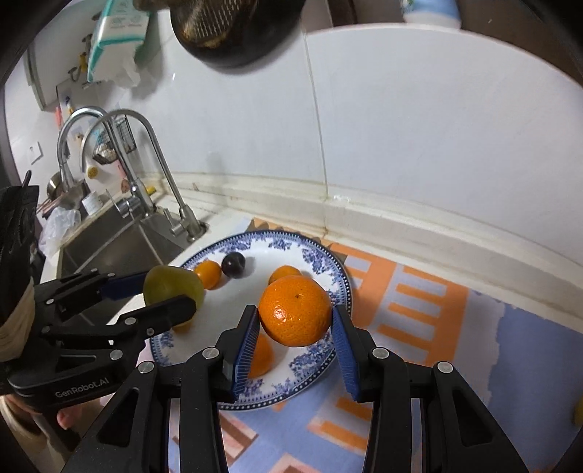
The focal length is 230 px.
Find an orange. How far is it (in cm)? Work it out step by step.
Position in the image: (294, 306)
Edge pixels: (258, 311), (331, 311)
Apparent span = 331 − 258 = 73 px
Real span ≈ 3.8 cm
Distance = focal length × real span ÷ apparent span = 230 × 3.8 ÷ 73 = 12.0 cm
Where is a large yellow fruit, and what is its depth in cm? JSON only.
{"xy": [164, 283], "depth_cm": 13.5}
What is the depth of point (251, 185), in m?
0.34
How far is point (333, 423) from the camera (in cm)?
12.6
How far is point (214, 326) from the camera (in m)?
0.20
